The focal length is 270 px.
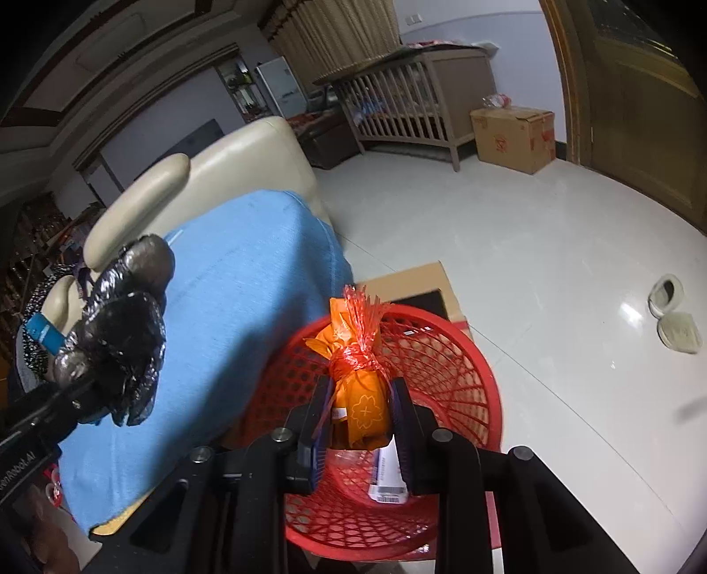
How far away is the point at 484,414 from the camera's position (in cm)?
18.9

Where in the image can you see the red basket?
(446, 353)

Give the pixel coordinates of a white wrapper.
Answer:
(388,477)

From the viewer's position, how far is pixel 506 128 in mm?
1189

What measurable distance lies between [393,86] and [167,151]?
12.461 ft

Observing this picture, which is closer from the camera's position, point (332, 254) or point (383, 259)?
point (332, 254)

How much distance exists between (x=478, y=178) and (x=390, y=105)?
886 millimetres

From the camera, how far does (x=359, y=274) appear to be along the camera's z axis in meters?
1.23

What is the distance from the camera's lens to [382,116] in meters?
1.76

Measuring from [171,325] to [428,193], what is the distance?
1538mm

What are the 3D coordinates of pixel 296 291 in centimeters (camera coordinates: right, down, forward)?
(-6.9, -2.1, 29.8)

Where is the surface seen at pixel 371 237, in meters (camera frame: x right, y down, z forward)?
(0.072, -0.385, 1.389)

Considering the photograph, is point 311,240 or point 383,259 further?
point 383,259

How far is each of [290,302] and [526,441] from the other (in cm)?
69.4

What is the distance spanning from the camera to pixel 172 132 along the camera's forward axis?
2865 mm

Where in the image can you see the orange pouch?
(360, 397)

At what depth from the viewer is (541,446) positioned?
536mm

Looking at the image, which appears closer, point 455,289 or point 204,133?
point 455,289

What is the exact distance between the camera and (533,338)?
738 millimetres

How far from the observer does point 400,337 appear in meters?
0.29
